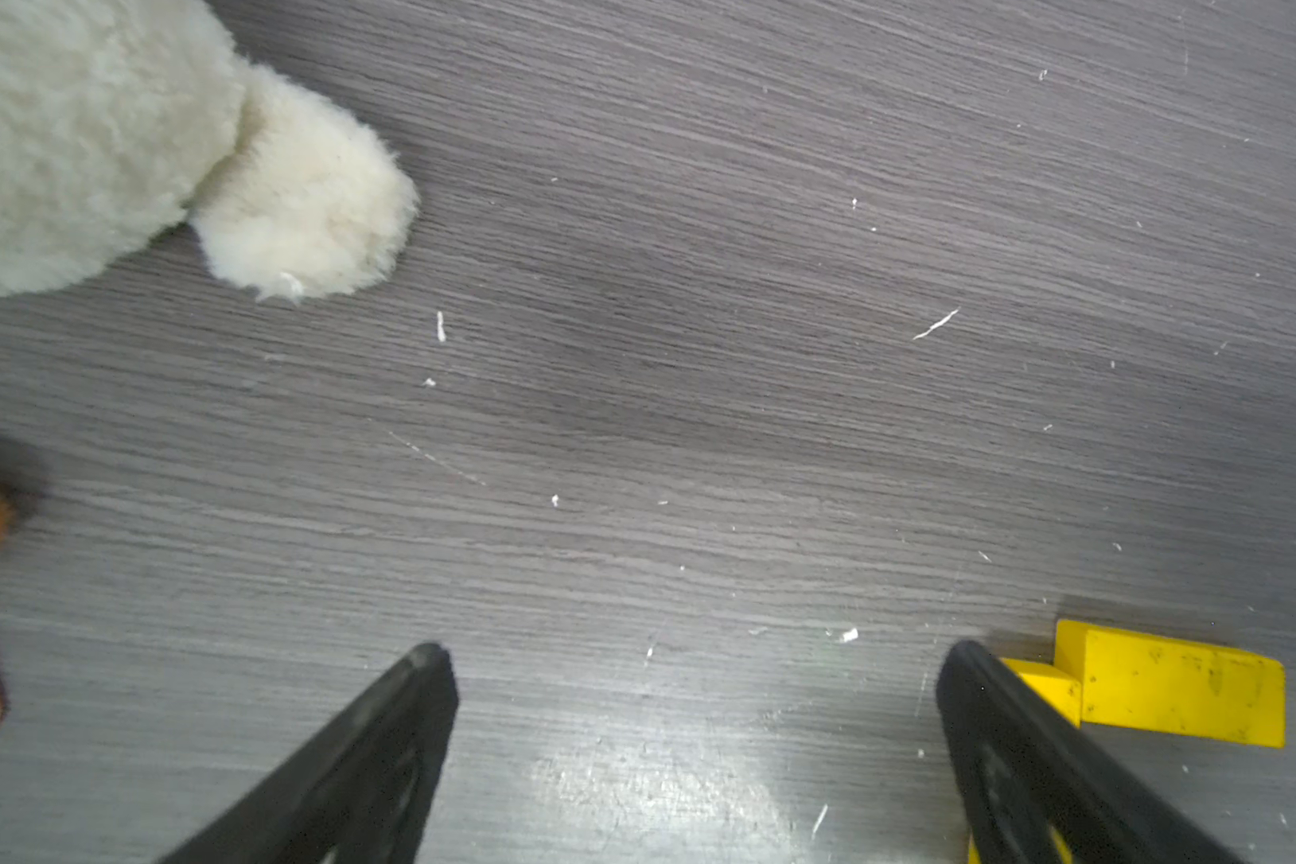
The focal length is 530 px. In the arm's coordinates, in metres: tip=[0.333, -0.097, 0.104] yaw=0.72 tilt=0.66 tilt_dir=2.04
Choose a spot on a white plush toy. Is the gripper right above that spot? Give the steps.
White plush toy: at (97, 126)
Where the gripper would land: (632, 579)
Error right in the picture ≈ -0.124 m
Error up in the picture ≈ 0.104 m
Picture right, in the arm's axes = (cos(yaw), sin(yaw)) = (cos(0.72), sin(0.72)) = (0.752, 0.659)
Picture up, in the arm's axes = (-sin(yaw), cos(yaw)) = (-0.659, 0.752)
Move = error right · picture right + error up · picture up = -0.124 · (0.752, 0.659) + 0.104 · (-0.659, 0.752) = (-0.162, -0.004) m
Goal = tip + move = (0.333, -0.097) + (-0.162, -0.004) = (0.171, -0.101) m
Length of the move = √((-0.162)² + (-0.004)²) = 0.162 m
Lined up (within 0.02 m)? 0.162 ≥ 0.02, so no
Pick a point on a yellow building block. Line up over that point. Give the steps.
Yellow building block: at (1158, 683)
Where the gripper would land: (632, 579)
Error right in the picture ≈ 0.193 m
Error up in the picture ≈ -0.040 m
Picture right, in the arm's axes = (cos(yaw), sin(yaw)) = (cos(0.72), sin(0.72)) = (0.752, 0.659)
Picture up, in the arm's axes = (-sin(yaw), cos(yaw)) = (-0.659, 0.752)
Move = error right · picture right + error up · picture up = 0.193 · (0.752, 0.659) + (-0.040) · (-0.659, 0.752) = (0.171, 0.097) m
Goal = tip + move = (0.333, -0.097) + (0.171, 0.097) = (0.504, 0.000) m
Length of the move = √(0.171² + 0.097²) = 0.197 m
Lined up before the move (within 0.02 m)? 0.197 ≥ 0.02, so no
